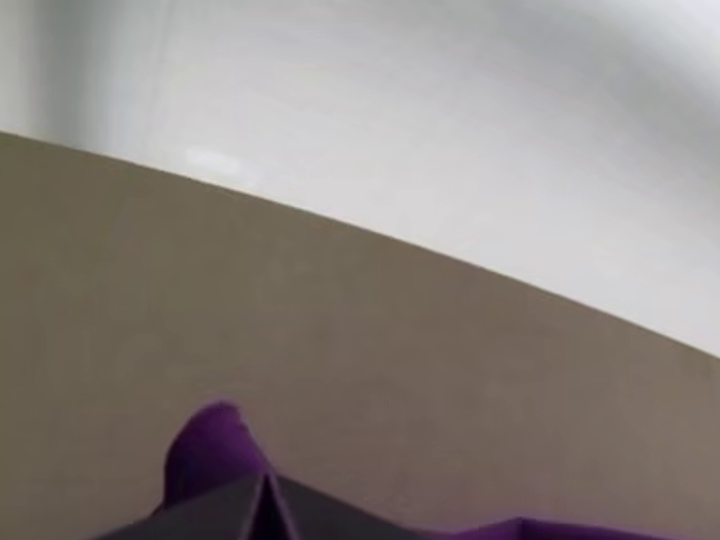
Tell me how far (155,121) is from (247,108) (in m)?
0.061

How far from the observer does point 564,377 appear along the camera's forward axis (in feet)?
1.140

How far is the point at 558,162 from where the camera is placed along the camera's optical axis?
15.43 inches

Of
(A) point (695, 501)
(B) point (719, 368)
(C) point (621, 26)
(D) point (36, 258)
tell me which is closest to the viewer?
(D) point (36, 258)

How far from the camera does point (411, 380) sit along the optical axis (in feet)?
1.000

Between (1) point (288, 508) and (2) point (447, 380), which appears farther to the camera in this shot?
(2) point (447, 380)

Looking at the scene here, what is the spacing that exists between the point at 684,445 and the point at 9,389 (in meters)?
0.399

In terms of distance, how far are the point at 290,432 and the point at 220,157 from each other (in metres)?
0.208

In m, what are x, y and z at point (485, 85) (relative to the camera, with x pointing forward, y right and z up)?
(0.344, 0.074, 0.106)

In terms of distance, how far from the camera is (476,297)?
0.348 metres

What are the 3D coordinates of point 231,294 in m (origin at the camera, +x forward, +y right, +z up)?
(0.289, -0.061, -0.011)

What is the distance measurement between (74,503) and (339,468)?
11.6 centimetres

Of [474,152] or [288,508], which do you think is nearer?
[288,508]

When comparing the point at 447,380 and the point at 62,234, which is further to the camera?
the point at 447,380

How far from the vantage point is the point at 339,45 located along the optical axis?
0.324 m

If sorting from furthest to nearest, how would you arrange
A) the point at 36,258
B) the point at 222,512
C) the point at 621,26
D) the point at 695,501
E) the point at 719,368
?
1. the point at 719,368
2. the point at 695,501
3. the point at 621,26
4. the point at 36,258
5. the point at 222,512

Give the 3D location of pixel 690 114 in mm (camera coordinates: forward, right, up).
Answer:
(341, 208, 100)

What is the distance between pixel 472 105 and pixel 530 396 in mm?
169

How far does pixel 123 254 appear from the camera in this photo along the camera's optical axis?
27.7 cm

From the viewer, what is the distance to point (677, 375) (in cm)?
39.4

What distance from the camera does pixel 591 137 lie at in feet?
1.211

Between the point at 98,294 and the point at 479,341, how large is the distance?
0.199 metres

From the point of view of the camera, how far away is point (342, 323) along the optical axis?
305mm
